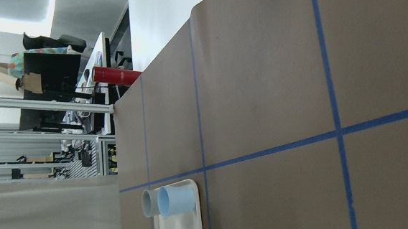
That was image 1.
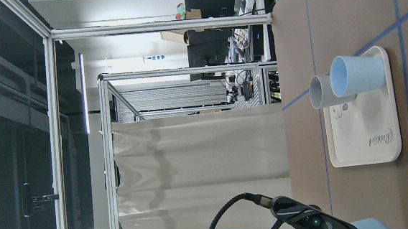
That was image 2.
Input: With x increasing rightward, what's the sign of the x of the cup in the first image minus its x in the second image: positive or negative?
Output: negative
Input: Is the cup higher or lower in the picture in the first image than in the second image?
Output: lower
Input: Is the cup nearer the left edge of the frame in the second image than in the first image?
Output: no
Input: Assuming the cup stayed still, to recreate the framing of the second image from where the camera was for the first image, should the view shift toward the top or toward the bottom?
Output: toward the bottom
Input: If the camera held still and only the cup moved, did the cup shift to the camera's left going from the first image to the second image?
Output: no
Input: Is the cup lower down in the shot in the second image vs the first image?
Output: no
